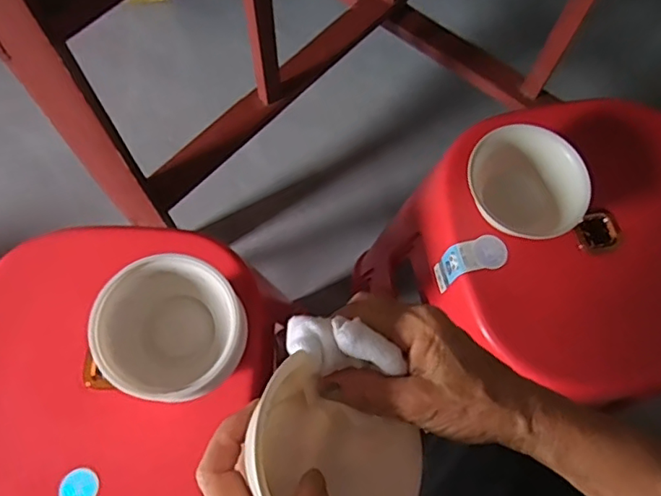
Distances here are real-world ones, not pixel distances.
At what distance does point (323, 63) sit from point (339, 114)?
0.301 m

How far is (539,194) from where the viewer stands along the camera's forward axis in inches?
20.50

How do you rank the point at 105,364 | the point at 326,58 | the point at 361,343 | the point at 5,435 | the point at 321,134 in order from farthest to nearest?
the point at 321,134 > the point at 326,58 > the point at 5,435 > the point at 105,364 > the point at 361,343

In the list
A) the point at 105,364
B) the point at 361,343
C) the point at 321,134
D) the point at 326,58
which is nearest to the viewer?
the point at 361,343

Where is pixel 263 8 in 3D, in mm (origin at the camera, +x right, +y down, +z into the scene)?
(-85, -306, 725)

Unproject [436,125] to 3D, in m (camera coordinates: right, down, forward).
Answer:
(0.223, -0.256, 1.169)

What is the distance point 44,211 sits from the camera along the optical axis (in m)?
1.053

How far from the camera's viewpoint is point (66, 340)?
55.8cm

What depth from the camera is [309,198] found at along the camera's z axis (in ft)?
3.784

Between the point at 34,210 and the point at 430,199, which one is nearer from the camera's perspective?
the point at 430,199

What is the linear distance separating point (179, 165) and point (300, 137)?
14.52 inches

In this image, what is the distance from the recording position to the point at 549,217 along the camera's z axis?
19.58 inches

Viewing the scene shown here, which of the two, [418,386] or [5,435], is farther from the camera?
[5,435]

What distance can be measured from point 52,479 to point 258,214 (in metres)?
0.692

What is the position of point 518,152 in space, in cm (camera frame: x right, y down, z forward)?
(17.8, -9.1, 52.5)

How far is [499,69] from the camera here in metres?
0.959

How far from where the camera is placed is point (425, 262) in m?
0.593

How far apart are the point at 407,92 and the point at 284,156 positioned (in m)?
0.327

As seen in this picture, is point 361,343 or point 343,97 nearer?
point 361,343

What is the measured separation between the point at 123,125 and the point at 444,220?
34.12 inches

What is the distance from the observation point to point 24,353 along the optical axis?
0.551 m

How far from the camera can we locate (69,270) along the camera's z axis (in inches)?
22.46

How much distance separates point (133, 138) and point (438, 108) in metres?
0.634
